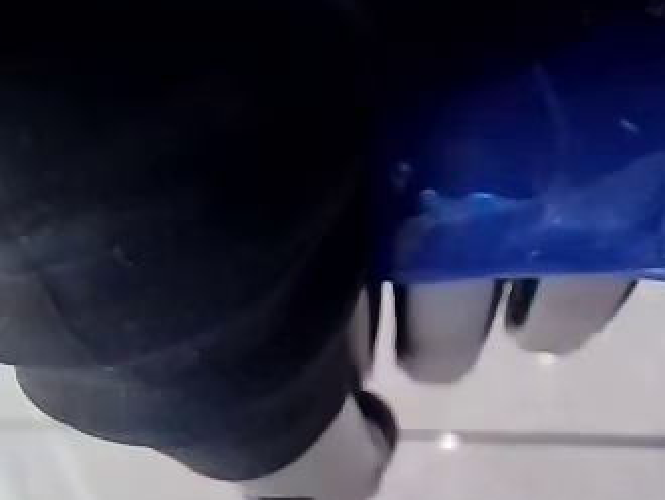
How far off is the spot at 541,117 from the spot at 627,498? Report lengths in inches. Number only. 17.6
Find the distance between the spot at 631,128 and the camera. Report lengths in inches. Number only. 3.1
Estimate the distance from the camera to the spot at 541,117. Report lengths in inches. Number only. 3.3
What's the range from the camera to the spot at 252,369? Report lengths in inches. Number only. 2.9
